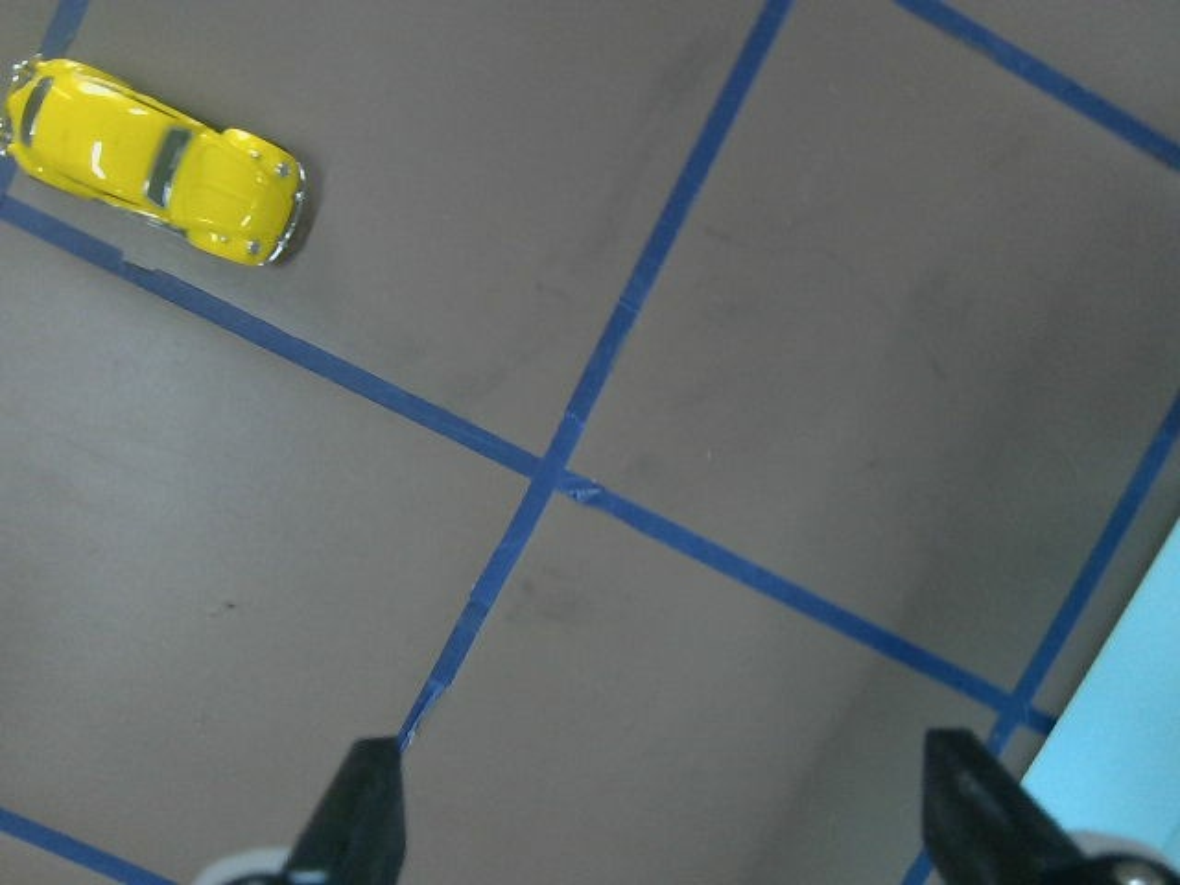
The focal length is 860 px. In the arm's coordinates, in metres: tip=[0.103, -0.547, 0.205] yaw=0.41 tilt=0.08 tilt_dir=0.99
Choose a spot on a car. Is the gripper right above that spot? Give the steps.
Car: at (80, 129)
Going straight down, the gripper lands at: (590, 544)
Gap right in the picture: about -0.183 m
Gap up in the picture: about 0.164 m
Picture right, in the arm's axes = (cos(yaw), sin(yaw)) = (cos(0.41), sin(0.41)) = (0.917, 0.399)
Picture up, in the arm's axes = (-sin(yaw), cos(yaw)) = (-0.399, 0.917)
Move = gap right * picture right + gap up * picture up = -0.183 * (0.917, 0.399) + 0.164 * (-0.399, 0.917) = (-0.233, 0.077) m
Goal = tip + move = (0.103, -0.547) + (-0.233, 0.077) = (-0.130, -0.470) m
Length of the move = sqrt((-0.233)^2 + 0.077^2) = 0.245 m
Lined up (within 0.02 m)? 0.245 >= 0.02, so no
